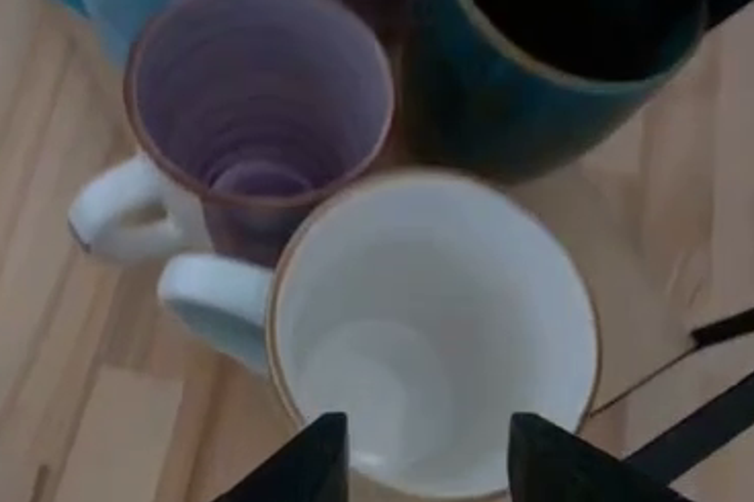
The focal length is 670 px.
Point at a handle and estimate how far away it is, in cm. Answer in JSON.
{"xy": [126, 191], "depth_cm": 21.2}
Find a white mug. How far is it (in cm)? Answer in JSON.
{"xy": [412, 326], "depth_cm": 28.9}
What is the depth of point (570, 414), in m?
0.18
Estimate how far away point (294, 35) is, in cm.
23.8
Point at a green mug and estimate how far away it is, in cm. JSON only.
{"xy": [509, 115], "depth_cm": 24.5}
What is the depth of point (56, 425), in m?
0.31
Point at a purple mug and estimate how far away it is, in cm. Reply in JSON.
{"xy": [259, 78], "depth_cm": 25.6}
